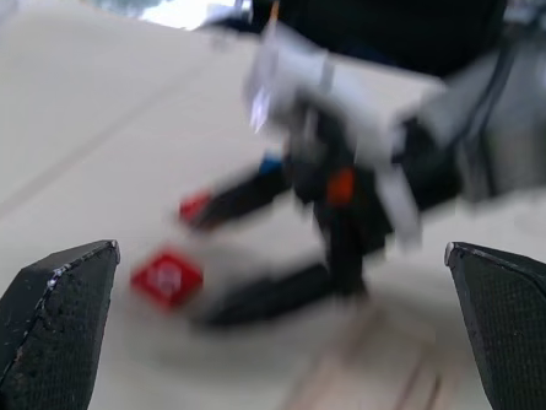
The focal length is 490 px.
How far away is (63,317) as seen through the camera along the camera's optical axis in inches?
2.80

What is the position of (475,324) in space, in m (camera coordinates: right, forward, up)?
(0.038, 0.093, -0.023)

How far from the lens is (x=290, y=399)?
0.214 m

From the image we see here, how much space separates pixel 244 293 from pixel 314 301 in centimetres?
3.3

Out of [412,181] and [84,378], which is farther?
[412,181]

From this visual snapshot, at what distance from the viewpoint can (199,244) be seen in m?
0.289

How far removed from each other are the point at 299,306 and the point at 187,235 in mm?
99

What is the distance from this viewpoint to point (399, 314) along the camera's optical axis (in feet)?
0.870

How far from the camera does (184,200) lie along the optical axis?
32.3 cm

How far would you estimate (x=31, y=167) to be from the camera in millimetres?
332

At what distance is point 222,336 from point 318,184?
89 mm

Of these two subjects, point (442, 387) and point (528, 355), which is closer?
point (528, 355)

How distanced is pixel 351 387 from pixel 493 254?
0.154 m

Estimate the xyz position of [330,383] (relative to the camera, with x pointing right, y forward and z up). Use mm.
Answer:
(27, 224, -84)

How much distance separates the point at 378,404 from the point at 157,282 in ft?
0.413

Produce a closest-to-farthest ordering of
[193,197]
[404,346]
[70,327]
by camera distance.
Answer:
1. [70,327]
2. [404,346]
3. [193,197]

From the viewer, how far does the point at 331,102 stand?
0.684 feet

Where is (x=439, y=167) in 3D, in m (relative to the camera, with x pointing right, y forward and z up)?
(0.075, 0.223, 0.017)

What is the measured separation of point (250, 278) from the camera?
273 millimetres

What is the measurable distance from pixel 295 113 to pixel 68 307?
0.156m

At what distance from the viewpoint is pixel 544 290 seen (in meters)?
0.075

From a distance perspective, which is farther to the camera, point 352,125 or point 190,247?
point 190,247

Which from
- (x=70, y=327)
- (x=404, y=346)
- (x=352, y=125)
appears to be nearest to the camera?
(x=70, y=327)
